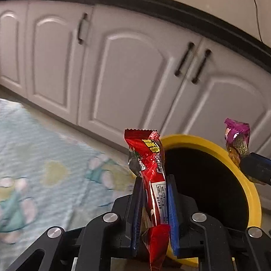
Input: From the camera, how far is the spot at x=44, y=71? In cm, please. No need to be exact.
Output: 78 centimeters.
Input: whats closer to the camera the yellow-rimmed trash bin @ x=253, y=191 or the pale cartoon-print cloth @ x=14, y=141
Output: The pale cartoon-print cloth.
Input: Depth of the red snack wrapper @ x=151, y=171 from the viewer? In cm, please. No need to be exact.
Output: 11 centimeters.
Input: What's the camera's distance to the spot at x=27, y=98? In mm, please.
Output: 955 millimeters.
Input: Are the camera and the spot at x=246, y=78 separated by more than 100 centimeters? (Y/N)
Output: N.
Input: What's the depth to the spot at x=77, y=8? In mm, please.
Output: 541 millimeters.
